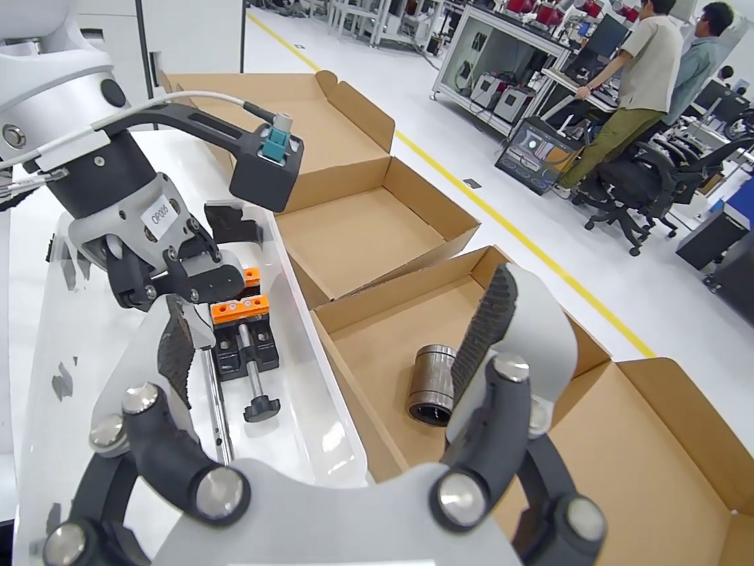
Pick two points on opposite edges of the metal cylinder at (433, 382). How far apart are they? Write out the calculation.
Physical size ~ 8.5 cm
Opposite edges: (425, 424), (441, 344)
Apparent size = sqrt((441 - 425)**2 + (424 - 344)**2) = 82 px
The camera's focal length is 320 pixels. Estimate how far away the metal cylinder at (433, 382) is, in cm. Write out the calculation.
Distance from the camera = focal length * physical size / apparent size = 320 * 8.5 / 82 = 33.2 cm
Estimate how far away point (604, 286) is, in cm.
197.5
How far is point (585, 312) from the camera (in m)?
1.77
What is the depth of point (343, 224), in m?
0.53
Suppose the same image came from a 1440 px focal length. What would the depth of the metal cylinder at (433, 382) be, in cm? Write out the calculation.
Distance from the camera = focal length * physical size / apparent size = 1440 * 8.5 / 82 = 149.3 cm
